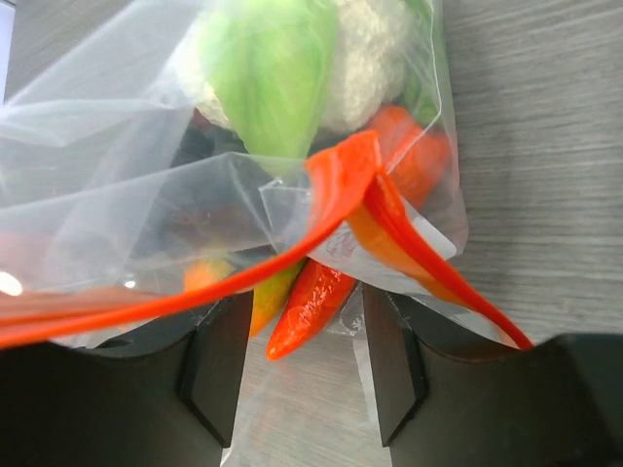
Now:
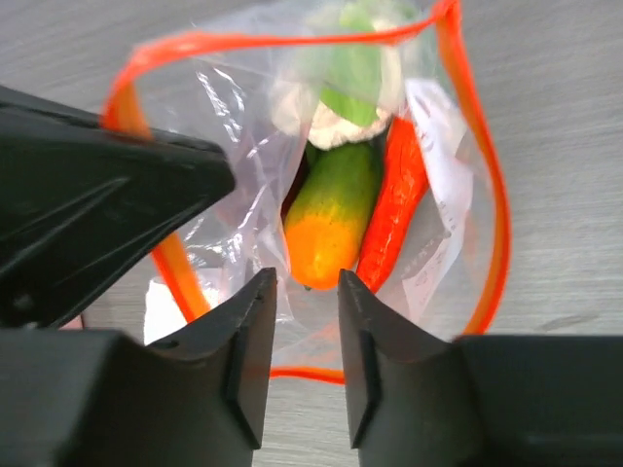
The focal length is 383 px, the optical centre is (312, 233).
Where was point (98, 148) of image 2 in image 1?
moved
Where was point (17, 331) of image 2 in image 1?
on the gripper
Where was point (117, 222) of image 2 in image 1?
moved
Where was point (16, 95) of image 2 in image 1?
moved
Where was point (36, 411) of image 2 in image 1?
on the gripper
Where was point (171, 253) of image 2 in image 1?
moved
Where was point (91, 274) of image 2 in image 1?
moved
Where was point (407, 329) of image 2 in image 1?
on the gripper
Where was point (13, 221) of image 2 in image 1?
moved
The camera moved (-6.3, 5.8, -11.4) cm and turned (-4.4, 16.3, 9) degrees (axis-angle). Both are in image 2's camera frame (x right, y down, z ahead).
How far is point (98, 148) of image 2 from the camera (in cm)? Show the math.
Same point in image 1: it moved, so can't triangulate
Estimated depth ≈ 10.1 cm
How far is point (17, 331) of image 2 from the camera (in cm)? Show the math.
Same point in image 1: it moves with the camera, so can't triangulate
Estimated depth ≈ 3.5 cm
